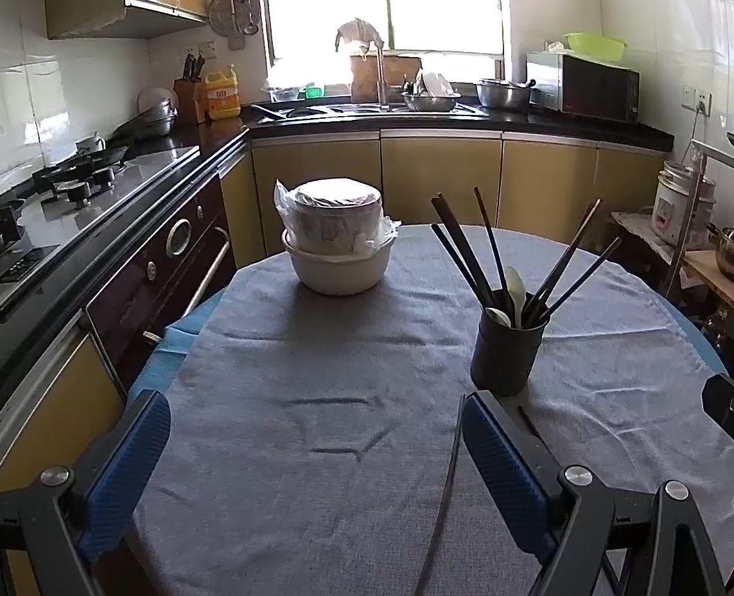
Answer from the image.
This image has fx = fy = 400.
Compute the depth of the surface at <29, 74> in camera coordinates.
65.7 centimetres.
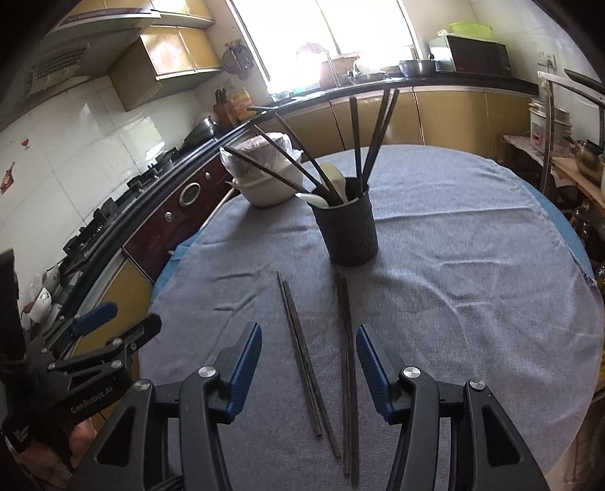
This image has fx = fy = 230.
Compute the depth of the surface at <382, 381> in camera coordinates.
7.5 centimetres.
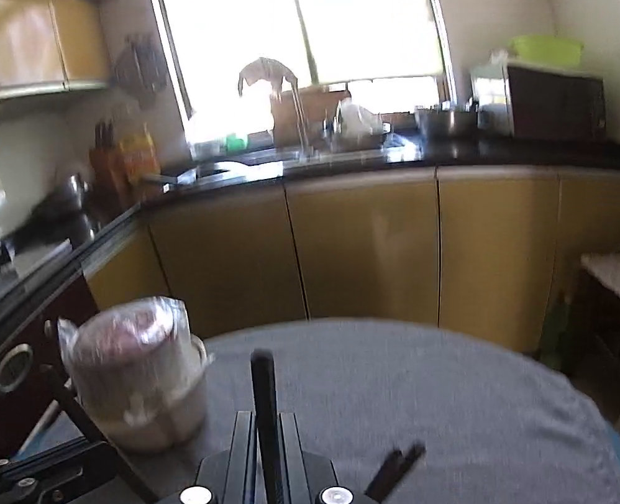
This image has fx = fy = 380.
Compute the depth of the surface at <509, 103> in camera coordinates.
105.9 centimetres.
